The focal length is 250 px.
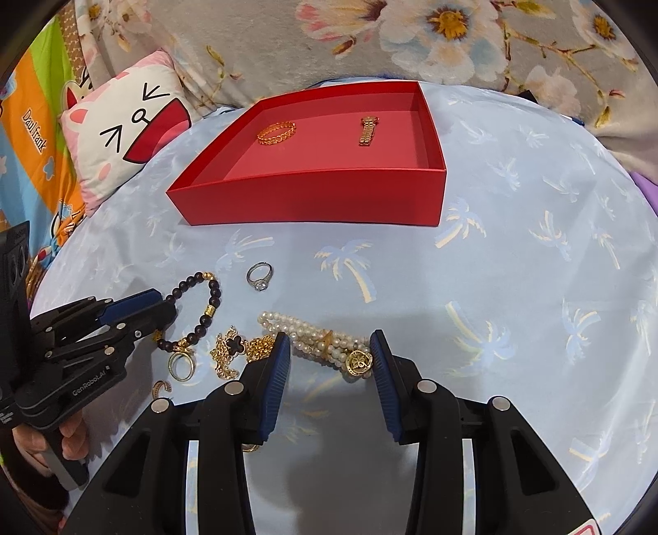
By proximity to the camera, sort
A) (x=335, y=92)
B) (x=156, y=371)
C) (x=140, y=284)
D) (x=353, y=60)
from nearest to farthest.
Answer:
(x=156, y=371) < (x=140, y=284) < (x=335, y=92) < (x=353, y=60)

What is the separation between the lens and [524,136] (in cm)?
21.6

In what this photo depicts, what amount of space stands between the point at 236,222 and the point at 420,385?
203 mm

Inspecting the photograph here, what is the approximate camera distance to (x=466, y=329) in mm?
127

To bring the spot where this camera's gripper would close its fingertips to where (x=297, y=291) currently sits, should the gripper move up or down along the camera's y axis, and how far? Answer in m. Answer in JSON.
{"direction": "up", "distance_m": 0.027}

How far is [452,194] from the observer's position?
0.192 metres

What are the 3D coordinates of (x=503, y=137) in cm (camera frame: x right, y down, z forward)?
(21.2, -17.0, 22.3)

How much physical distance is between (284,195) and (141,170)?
19.96 inches

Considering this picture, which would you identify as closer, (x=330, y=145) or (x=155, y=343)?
(x=155, y=343)

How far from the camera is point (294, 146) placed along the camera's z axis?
0.286 metres

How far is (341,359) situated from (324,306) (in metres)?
0.043

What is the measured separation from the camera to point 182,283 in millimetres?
184

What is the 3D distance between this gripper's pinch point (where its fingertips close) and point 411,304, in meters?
0.053

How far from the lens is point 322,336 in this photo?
4.77 inches

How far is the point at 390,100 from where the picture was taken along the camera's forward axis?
28.7 cm

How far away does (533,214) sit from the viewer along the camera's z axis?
16.4 cm

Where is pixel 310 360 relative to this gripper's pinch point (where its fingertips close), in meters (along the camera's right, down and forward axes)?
(-0.012, 0.010, 0.006)

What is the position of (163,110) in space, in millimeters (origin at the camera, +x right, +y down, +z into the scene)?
(-381, -378, 394)

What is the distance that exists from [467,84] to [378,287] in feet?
1.472

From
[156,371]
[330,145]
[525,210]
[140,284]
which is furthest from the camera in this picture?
[330,145]

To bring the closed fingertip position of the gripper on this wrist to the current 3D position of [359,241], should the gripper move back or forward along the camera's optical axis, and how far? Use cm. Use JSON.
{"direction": "forward", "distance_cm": 5.0}

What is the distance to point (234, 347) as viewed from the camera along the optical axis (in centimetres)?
14.5

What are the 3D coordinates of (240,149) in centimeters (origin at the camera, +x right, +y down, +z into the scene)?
(-12.1, -17.2, 29.9)

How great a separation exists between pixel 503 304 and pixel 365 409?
0.102 meters

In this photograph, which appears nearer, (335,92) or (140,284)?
(140,284)

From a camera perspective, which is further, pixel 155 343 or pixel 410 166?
pixel 410 166

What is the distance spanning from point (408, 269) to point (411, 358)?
59mm
